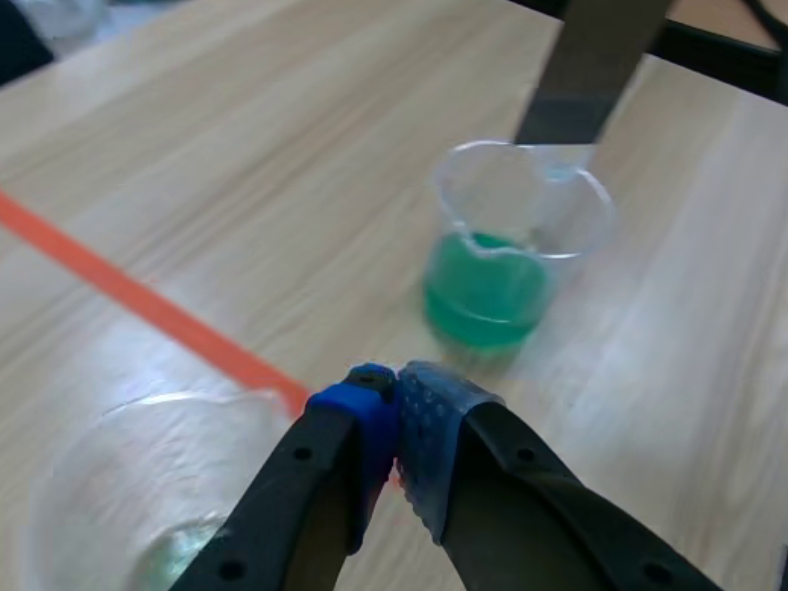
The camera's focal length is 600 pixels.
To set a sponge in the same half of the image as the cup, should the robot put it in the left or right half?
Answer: right
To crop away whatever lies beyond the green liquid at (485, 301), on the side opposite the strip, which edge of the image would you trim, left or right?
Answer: right
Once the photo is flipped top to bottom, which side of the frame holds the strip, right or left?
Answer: left
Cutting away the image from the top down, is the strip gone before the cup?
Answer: no
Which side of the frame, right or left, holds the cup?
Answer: right
